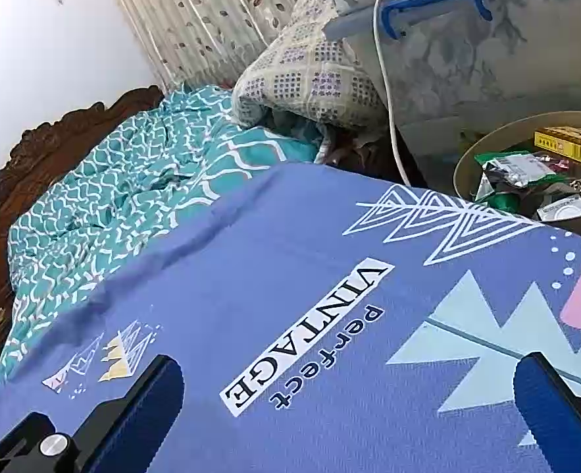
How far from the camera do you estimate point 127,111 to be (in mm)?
2299

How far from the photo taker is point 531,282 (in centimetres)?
22.6

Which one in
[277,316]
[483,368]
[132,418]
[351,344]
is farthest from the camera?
[277,316]

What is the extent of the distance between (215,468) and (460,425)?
0.543ft

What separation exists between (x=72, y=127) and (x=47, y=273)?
136.3cm

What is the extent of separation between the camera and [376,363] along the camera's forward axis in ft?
0.82

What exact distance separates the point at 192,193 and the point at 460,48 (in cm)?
57.1

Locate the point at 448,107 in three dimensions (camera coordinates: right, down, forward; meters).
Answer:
(0.231, -0.196, 0.553)

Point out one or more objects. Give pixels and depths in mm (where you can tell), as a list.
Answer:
- white cable (387, 89)
- blue-cloth table (348, 354): 270 mm

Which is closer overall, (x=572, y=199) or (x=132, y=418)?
(x=132, y=418)

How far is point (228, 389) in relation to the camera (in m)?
0.30

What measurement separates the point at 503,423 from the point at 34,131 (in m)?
2.55

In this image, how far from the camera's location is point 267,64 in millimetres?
767

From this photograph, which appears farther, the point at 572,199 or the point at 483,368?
the point at 572,199

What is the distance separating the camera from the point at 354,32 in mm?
557

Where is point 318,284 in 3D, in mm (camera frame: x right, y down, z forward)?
(24, 43, 358)

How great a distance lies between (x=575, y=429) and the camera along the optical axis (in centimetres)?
6.6

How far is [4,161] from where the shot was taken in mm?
1926
